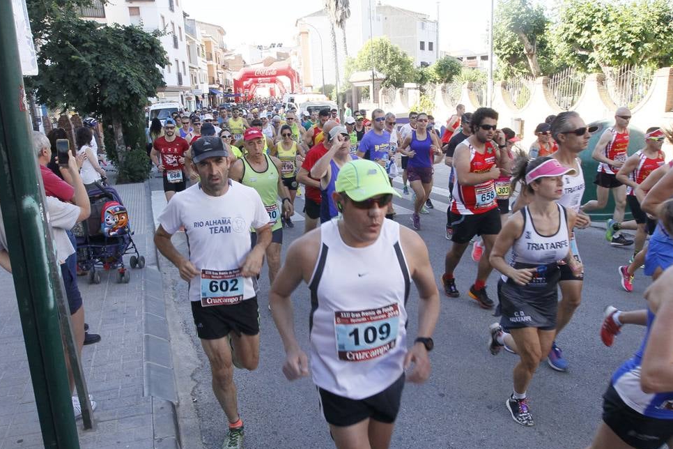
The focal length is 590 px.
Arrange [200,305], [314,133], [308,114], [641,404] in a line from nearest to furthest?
[641,404]
[200,305]
[314,133]
[308,114]

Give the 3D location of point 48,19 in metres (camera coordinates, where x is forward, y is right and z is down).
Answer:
(14.61, -7.08, -5.02)

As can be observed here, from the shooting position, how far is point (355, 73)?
1969 inches

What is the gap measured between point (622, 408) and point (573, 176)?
134 inches

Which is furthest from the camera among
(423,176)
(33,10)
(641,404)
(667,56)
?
(667,56)

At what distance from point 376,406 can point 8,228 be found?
5.76 ft

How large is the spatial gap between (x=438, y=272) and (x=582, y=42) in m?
18.2

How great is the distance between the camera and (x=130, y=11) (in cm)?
5299

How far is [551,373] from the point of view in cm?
466

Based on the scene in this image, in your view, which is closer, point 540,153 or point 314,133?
point 540,153

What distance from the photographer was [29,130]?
8.14 ft

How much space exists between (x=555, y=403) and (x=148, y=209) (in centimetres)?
997

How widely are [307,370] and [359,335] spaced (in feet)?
0.94

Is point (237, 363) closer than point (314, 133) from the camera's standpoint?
Yes

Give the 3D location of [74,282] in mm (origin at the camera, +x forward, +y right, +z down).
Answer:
(3967, -1794, 394)

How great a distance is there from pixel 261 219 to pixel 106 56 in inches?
503

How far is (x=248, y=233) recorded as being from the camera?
3.80 meters

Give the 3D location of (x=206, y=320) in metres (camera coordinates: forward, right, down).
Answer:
(3.64, -0.82, 0.60)

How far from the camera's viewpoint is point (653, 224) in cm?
657

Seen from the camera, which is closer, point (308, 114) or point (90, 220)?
point (90, 220)

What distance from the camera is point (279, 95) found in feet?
151

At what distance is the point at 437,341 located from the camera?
5387mm

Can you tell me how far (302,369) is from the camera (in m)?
2.61
